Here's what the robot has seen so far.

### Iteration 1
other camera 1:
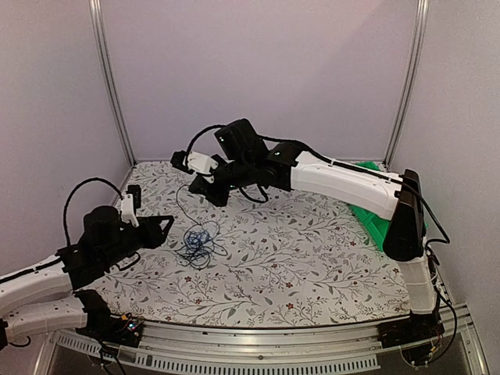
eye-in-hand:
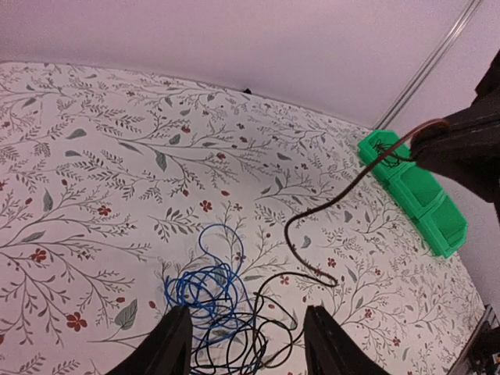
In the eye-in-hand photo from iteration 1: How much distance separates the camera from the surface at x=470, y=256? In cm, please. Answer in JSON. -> {"value_cm": 59.2}
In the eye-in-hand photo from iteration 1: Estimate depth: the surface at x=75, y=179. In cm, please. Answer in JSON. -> {"value_cm": 27.4}

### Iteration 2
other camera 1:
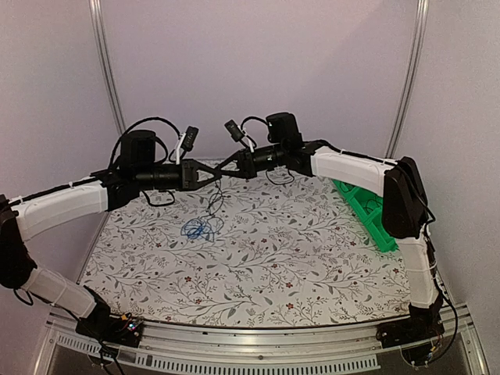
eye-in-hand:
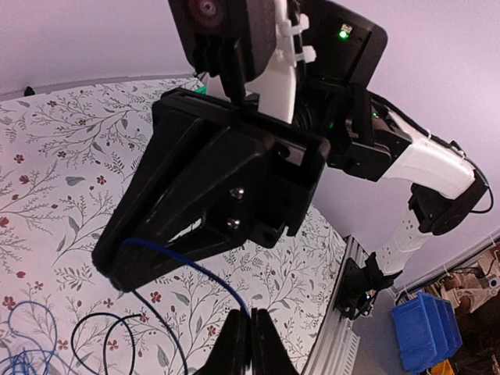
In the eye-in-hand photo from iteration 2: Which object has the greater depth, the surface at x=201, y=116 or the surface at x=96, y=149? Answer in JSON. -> {"value": "surface at x=96, y=149"}

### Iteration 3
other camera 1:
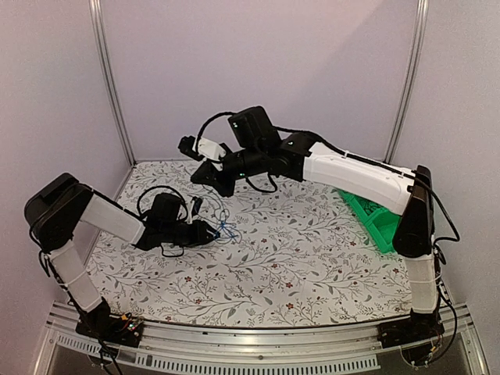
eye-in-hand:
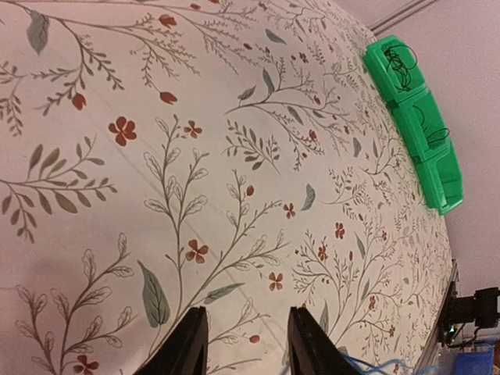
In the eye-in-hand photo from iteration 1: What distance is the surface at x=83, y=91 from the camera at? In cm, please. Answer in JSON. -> {"value_cm": 37.3}
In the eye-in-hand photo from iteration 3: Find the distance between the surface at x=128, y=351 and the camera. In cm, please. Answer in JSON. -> {"value_cm": 10.4}
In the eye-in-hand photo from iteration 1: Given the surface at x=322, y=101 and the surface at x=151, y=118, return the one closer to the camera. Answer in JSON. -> {"value": "surface at x=151, y=118"}
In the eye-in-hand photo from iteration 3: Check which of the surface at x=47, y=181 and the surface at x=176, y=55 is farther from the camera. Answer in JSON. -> {"value": "surface at x=176, y=55"}
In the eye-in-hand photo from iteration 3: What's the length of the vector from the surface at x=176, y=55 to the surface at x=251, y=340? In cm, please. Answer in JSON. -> {"value_cm": 19.9}
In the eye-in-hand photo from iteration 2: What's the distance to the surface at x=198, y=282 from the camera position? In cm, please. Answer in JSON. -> {"value_cm": 38.8}
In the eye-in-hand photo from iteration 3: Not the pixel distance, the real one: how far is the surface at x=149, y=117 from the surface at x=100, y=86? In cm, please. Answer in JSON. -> {"value_cm": 3.6}
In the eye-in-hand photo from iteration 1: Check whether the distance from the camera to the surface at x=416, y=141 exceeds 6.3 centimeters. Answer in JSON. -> {"value": true}
